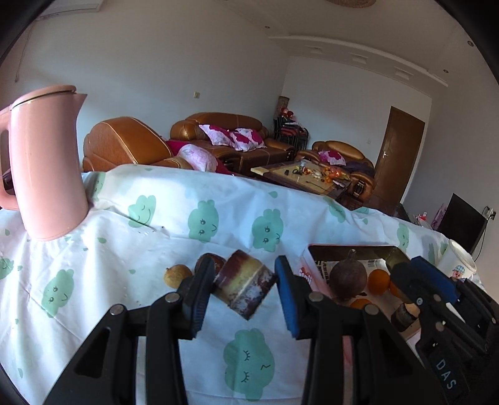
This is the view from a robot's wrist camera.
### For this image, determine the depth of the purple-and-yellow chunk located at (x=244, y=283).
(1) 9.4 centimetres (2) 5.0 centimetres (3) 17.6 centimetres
(1) 9.4 centimetres

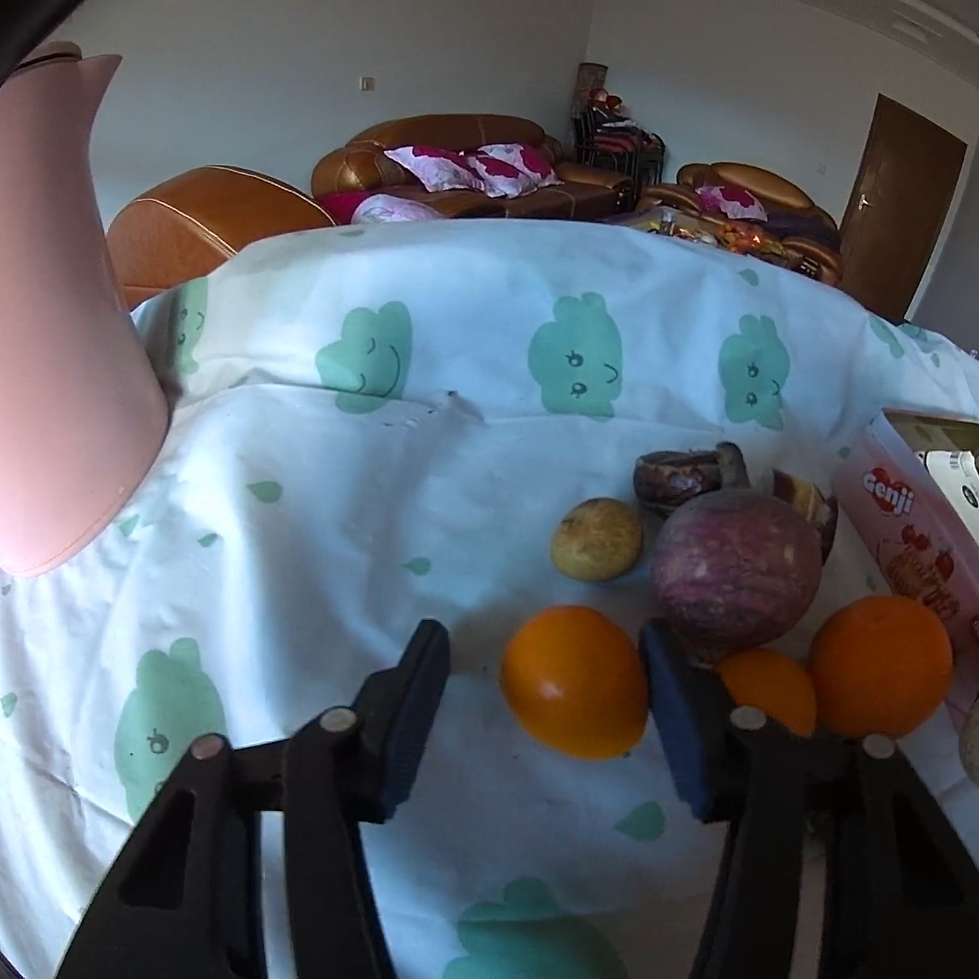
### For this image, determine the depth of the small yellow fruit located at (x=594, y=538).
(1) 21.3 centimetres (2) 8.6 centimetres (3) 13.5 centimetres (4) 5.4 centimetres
(3) 13.5 centimetres

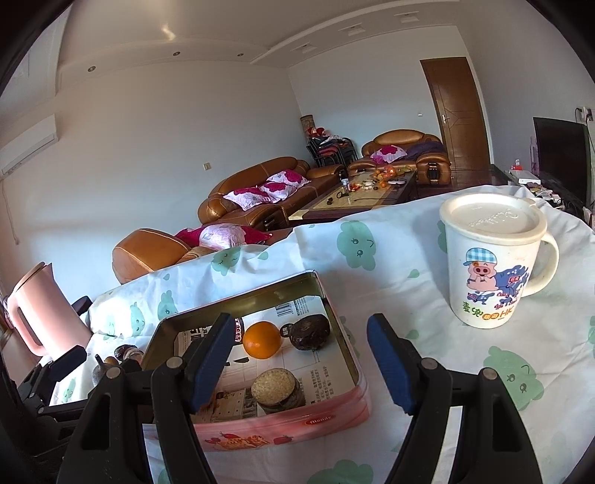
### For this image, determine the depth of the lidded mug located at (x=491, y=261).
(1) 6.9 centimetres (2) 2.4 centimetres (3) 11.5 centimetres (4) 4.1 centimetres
(3) 11.5 centimetres

